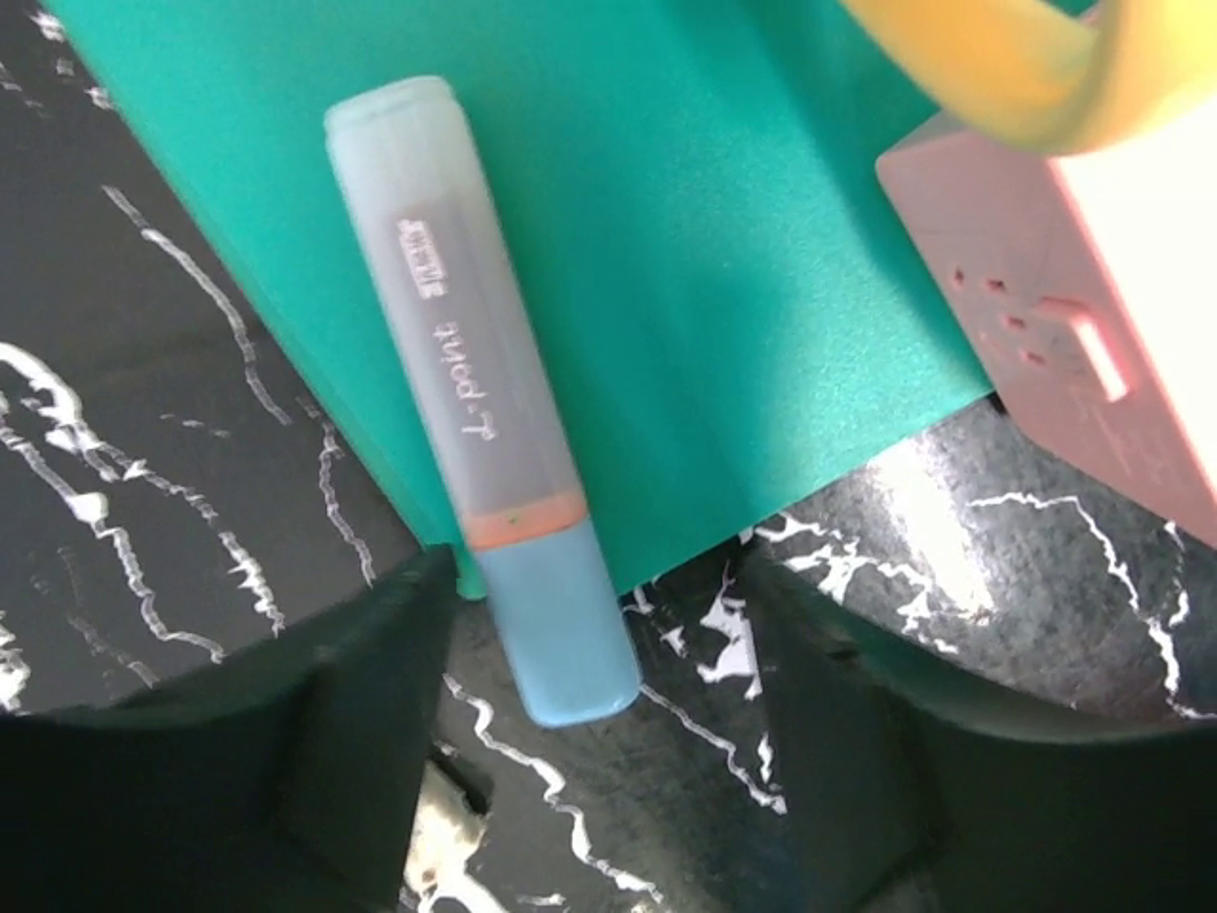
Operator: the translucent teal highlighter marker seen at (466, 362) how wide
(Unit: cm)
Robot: 2.3 cm
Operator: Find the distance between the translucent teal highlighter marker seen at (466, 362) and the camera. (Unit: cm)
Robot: 12.6 cm
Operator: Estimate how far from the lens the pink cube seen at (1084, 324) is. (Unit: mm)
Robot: 83 mm
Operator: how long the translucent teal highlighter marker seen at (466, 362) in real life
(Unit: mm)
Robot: 117 mm
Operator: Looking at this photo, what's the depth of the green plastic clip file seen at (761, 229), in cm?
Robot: 13.2 cm
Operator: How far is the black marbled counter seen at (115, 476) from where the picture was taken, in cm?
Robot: 15.7 cm
